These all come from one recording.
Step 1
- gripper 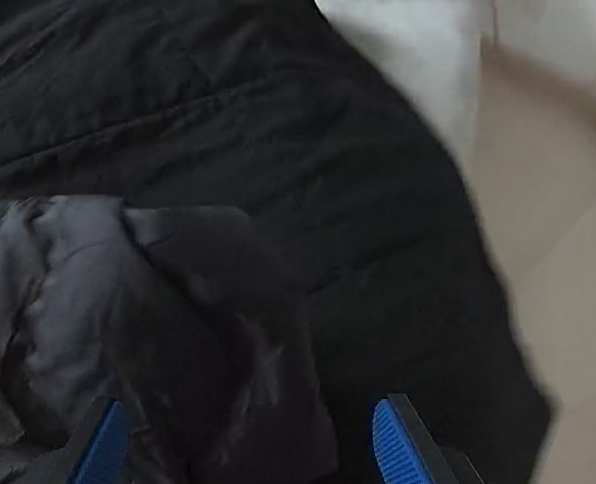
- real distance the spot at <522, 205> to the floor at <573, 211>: 18cm
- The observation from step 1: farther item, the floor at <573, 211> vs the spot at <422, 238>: The floor at <573, 211>
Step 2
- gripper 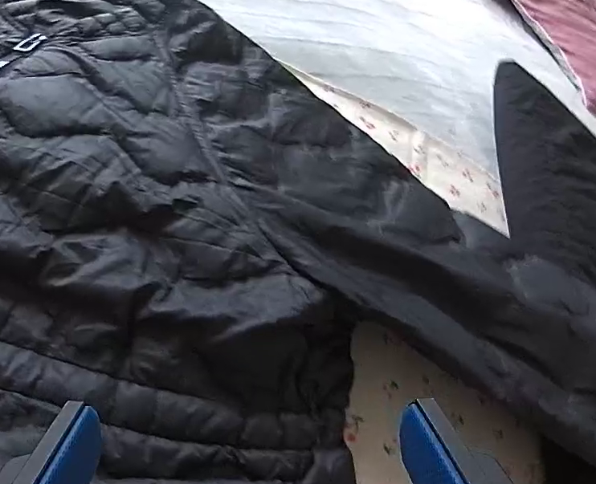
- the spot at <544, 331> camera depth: 29cm
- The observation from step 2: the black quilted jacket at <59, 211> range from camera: 25cm
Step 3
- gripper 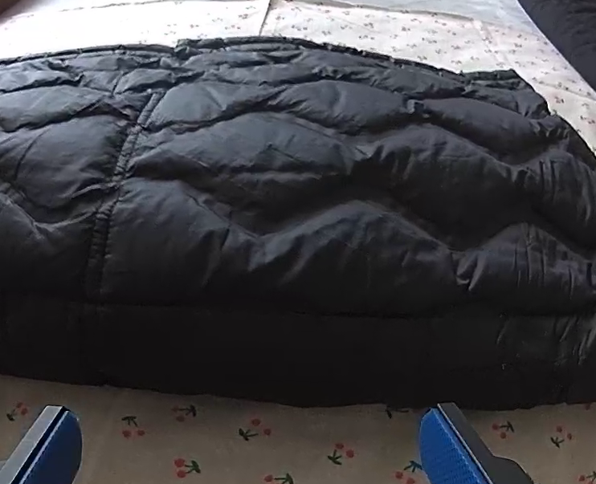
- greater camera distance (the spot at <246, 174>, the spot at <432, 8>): The spot at <432, 8>
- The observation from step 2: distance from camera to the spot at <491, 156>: 58cm
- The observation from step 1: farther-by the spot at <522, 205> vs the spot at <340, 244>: 82cm
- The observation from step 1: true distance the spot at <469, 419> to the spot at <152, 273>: 20cm
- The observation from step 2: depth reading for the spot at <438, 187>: 48cm
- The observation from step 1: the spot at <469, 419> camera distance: 26cm
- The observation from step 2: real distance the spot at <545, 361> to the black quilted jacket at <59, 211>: 31cm
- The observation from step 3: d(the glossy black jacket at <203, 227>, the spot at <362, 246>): 7cm
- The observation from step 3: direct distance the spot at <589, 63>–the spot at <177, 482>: 62cm
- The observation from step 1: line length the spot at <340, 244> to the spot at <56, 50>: 25cm
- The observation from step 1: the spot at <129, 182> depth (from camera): 28cm
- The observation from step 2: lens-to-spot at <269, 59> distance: 43cm
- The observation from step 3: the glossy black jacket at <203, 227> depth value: 20cm
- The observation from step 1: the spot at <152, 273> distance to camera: 15cm
